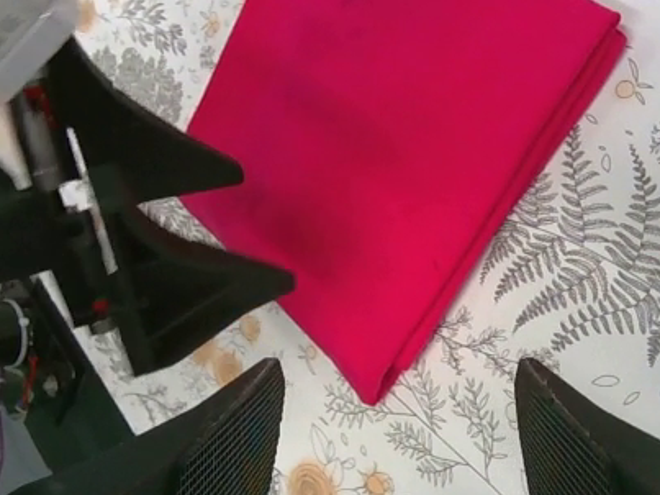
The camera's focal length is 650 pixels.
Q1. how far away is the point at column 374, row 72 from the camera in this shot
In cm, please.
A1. Its depth is about 36 centimetres.

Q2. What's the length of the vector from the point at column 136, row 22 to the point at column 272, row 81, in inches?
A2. Somewhere around 8 inches.

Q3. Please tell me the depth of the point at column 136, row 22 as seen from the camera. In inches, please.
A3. Somewhere near 22 inches.

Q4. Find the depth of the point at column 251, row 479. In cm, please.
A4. I'd say 12 centimetres.

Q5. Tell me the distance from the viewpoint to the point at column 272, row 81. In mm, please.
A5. Roughly 409 millimetres.

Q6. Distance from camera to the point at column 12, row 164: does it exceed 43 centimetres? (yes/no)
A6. No.

